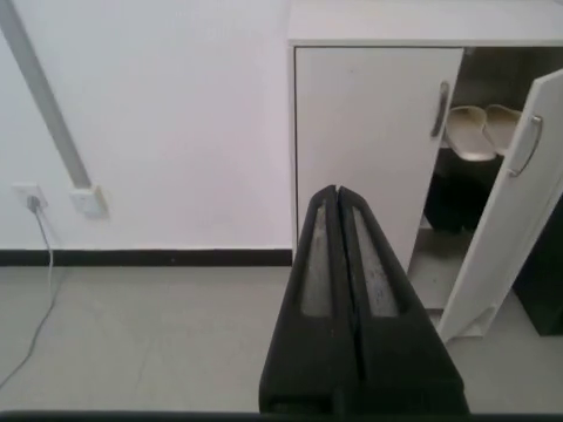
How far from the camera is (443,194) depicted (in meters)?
1.000

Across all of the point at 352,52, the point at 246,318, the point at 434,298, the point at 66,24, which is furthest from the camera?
the point at 246,318

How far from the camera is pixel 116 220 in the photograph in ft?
4.202

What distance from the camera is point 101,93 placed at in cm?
100.4

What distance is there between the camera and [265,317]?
1.228 metres

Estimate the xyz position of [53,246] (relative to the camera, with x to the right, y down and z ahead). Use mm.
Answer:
(-788, 124, 1363)

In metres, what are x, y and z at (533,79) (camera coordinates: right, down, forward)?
(0.584, -0.307, 0.847)

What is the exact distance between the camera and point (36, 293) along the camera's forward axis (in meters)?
1.339

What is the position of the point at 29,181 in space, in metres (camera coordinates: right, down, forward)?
(-0.755, -0.090, 1.188)

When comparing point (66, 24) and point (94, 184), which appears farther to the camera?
point (94, 184)

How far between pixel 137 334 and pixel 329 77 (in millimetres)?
981

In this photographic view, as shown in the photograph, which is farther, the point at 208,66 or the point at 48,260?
the point at 48,260

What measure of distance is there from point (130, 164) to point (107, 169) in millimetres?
74

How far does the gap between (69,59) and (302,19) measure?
23.84 inches

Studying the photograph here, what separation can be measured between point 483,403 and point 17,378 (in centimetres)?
131.3

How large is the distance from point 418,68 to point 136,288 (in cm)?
113.0

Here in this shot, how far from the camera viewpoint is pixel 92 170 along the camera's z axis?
1155mm

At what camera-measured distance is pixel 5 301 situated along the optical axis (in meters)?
1.319

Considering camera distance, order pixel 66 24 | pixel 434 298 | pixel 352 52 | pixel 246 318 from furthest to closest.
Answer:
pixel 246 318
pixel 434 298
pixel 66 24
pixel 352 52

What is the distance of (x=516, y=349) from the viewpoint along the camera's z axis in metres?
1.103

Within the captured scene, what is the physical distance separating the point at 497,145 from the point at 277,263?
82.9cm

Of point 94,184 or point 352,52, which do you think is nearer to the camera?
point 352,52

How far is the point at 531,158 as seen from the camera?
60.7 cm
